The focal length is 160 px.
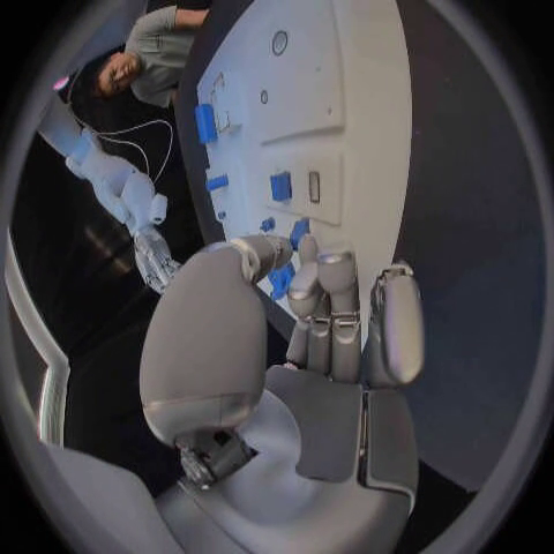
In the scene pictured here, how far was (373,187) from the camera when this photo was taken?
101 millimetres

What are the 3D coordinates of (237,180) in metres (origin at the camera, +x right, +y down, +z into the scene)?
(-0.070, -0.131, 0.242)

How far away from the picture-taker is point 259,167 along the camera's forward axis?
188mm

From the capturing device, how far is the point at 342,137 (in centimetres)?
10.1

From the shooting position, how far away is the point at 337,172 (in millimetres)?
114

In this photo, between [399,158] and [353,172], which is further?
[353,172]

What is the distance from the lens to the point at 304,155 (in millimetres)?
129

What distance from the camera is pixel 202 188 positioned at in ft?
1.409

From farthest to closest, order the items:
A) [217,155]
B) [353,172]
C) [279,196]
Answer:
[217,155] → [279,196] → [353,172]

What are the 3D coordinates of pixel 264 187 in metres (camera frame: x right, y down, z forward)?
(-0.018, -0.095, 0.194)

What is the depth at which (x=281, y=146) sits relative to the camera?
0.491ft

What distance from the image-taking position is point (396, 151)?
7.7 centimetres

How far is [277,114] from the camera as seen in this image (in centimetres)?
12.7

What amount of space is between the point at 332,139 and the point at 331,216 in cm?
5.5

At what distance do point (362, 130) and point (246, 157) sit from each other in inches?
6.55

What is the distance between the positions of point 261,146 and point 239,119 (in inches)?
2.24

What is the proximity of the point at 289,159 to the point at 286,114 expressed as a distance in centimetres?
3.7

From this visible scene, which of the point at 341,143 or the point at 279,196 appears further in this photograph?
the point at 279,196

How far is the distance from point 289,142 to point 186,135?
0.472 meters

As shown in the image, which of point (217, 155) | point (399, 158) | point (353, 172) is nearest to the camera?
point (399, 158)

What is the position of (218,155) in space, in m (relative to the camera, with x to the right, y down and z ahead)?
(-0.118, -0.193, 0.261)

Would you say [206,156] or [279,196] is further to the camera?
[206,156]
